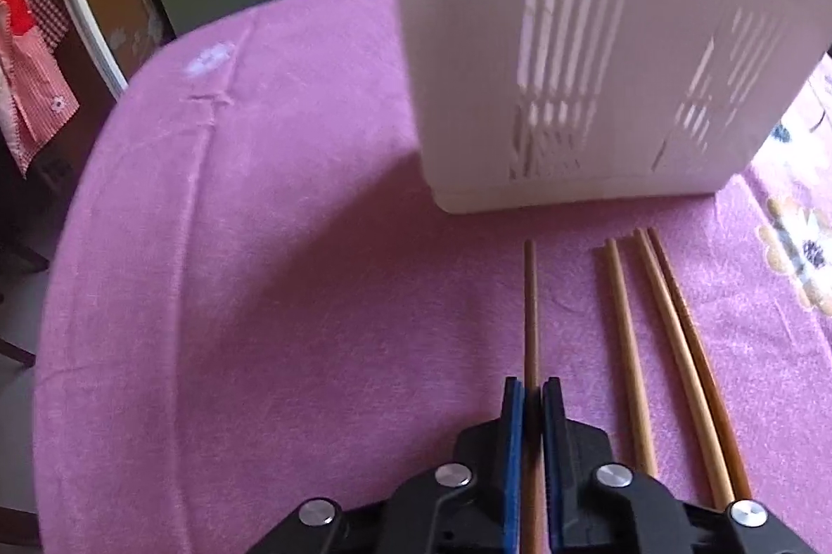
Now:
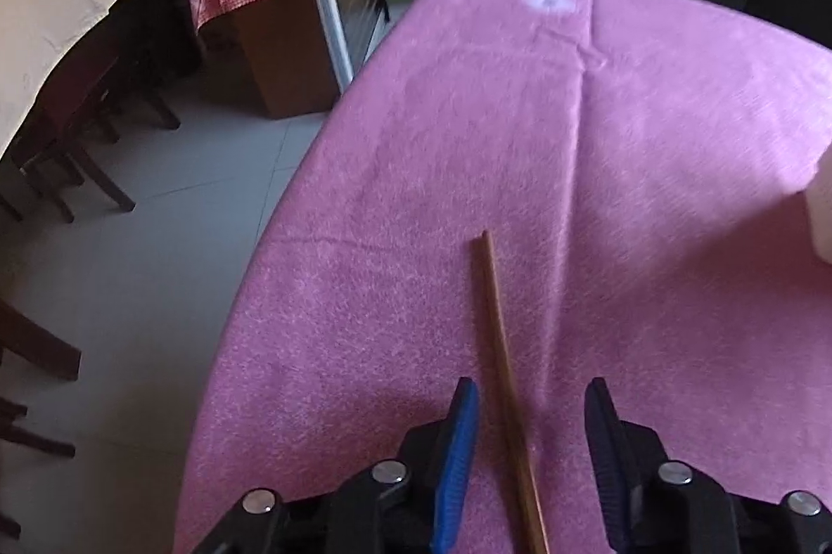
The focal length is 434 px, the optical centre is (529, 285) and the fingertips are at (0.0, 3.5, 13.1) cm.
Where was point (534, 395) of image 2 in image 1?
[170, 460]
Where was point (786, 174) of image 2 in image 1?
[408, 131]
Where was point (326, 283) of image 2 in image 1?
[63, 407]
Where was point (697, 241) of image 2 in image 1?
[284, 259]
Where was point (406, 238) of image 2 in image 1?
[93, 353]
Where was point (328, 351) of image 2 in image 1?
[73, 459]
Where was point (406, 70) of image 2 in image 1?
[93, 194]
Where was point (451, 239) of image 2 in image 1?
[113, 342]
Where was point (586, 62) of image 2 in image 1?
[217, 112]
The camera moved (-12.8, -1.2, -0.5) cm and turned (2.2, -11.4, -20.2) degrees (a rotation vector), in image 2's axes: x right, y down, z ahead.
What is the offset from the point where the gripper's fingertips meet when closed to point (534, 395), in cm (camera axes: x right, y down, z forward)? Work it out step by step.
In image 1: (170, 460)
Lens distortion: too large to triangulate
Depth by eye ≈ 14.0 cm
Right of the camera = (x − centre x) × depth ÷ focal length = (534 − 529) × 14.0 ÷ 434 = 0.2 cm
Down from the camera = (y − centre y) × depth ÷ focal length = (395 − 285) × 14.0 ÷ 434 = 3.5 cm
Offset = (right, down, depth) − fingertips = (0.2, 3.5, 14.0) − (0.0, 3.5, 13.1) = (0.2, 0.0, 0.9) cm
Is that point where the fingertips would close? maybe
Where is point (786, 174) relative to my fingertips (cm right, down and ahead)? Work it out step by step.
In image 1: (408, 131)
Lens distortion: too large to triangulate
Depth by eye ≈ 19.7 cm
Right of the camera ≈ 13.8 cm
Down from the camera ≈ -6.0 cm
Offset = (right, down, depth) − fingertips = (13.8, -6.0, 19.7) − (0.0, 3.5, 13.1) = (13.8, -9.5, 6.6) cm
Is that point where the fingertips would close? no
